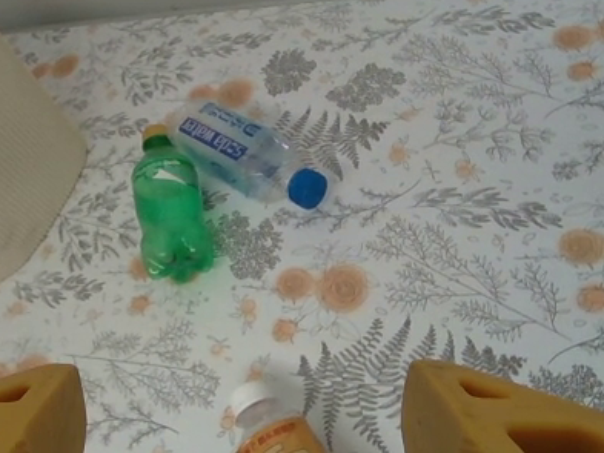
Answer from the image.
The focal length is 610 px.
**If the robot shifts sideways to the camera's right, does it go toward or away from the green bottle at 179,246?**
away from

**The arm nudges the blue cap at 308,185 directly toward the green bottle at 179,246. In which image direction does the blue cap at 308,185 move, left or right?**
left

